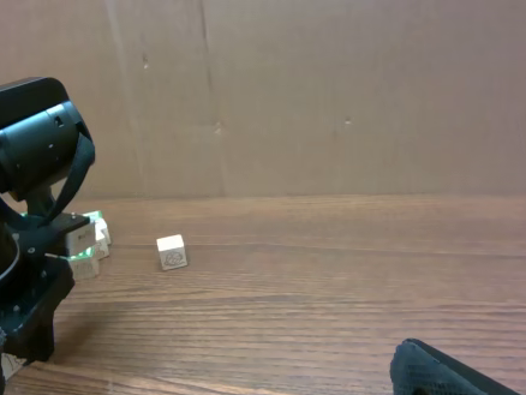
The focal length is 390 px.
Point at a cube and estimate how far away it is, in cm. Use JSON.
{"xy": [171, 250], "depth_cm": 45.9}
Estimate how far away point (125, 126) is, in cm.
65.0
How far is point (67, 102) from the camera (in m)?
0.257
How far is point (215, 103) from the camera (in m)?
0.592
